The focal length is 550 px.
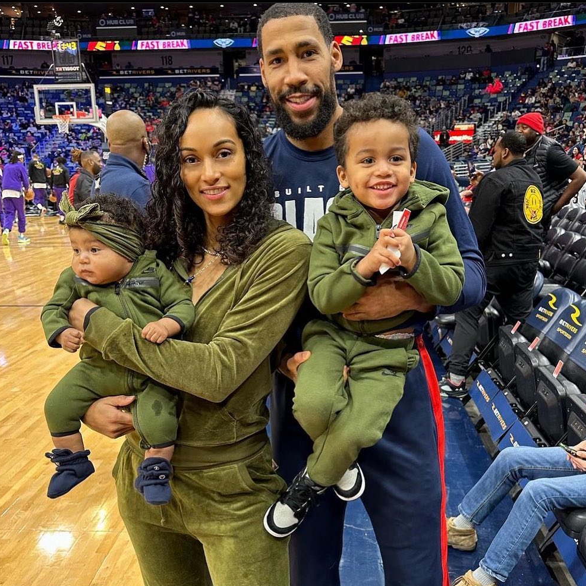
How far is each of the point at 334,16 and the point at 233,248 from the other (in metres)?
25.6

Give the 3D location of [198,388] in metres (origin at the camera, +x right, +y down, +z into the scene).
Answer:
(-0.18, 0.19, 1.08)

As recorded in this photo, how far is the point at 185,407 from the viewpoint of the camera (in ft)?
3.90

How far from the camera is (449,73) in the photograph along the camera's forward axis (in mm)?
24892

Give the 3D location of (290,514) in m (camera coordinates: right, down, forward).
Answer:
(-0.01, 0.47, 1.18)

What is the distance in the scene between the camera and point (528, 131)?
4082 millimetres

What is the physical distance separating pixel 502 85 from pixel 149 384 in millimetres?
24809

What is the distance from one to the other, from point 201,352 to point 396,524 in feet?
2.20

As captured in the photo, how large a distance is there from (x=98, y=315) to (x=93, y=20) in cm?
2773

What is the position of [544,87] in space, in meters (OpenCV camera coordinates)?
(9.46, -7.74, 20.69)

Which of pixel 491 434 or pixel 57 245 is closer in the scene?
pixel 491 434

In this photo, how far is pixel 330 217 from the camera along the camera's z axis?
1.28 m

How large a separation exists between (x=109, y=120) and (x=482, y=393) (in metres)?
2.76

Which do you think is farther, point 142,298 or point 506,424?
point 506,424

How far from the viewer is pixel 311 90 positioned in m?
1.39

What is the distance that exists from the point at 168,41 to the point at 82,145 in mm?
6335

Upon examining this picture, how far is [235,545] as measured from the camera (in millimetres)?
1164

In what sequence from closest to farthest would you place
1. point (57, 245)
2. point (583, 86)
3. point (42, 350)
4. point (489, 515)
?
point (489, 515)
point (42, 350)
point (57, 245)
point (583, 86)

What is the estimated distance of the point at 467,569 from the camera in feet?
7.79

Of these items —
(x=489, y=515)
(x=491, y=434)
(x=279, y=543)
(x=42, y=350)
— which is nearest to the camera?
(x=279, y=543)

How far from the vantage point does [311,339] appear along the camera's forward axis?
1288mm

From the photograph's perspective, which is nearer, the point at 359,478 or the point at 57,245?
the point at 359,478

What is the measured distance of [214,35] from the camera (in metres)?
24.0
